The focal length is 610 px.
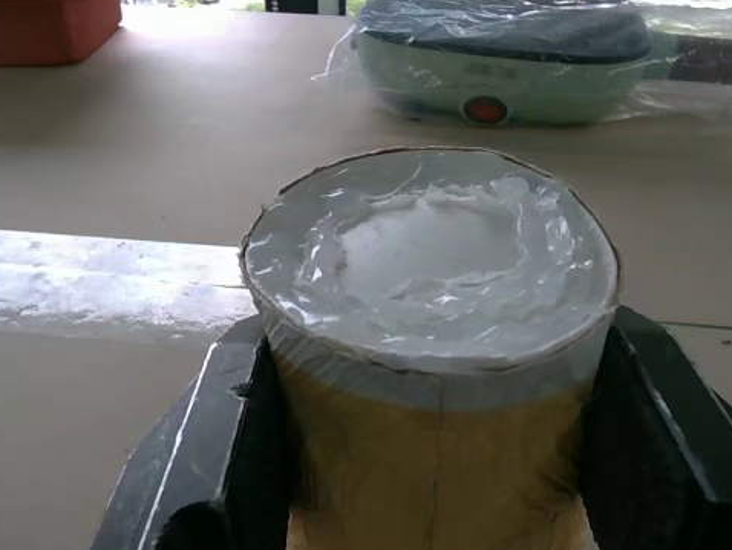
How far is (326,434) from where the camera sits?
74mm

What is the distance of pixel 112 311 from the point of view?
0.678ft

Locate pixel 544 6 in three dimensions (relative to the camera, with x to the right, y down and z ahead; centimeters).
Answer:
(10.7, -16.1, 35.7)

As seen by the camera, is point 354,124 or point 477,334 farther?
point 354,124

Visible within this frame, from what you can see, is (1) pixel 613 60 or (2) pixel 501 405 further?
(1) pixel 613 60

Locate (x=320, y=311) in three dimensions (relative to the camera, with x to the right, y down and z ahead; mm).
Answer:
(-5, 4, 72)

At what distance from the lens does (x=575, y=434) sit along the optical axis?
0.078m

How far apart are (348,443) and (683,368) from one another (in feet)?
0.133

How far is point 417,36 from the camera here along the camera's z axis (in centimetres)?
32.3

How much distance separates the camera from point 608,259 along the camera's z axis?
8.0cm

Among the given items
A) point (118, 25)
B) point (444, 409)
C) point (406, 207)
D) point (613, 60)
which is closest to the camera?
point (444, 409)

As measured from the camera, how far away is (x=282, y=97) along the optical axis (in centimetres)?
37.6

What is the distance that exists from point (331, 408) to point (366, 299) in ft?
0.044

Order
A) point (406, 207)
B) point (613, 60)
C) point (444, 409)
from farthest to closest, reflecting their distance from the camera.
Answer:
1. point (613, 60)
2. point (406, 207)
3. point (444, 409)

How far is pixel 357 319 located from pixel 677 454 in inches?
1.42

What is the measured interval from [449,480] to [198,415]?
3.0cm

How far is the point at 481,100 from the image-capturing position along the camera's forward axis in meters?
0.337

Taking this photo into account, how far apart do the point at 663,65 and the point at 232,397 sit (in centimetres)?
35.3

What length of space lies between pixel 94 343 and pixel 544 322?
0.165m

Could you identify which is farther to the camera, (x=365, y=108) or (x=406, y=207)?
(x=365, y=108)

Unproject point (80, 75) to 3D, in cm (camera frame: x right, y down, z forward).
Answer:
(-19.5, -13.6, 40.6)

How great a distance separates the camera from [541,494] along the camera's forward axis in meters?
0.078

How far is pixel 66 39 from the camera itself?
0.394 meters
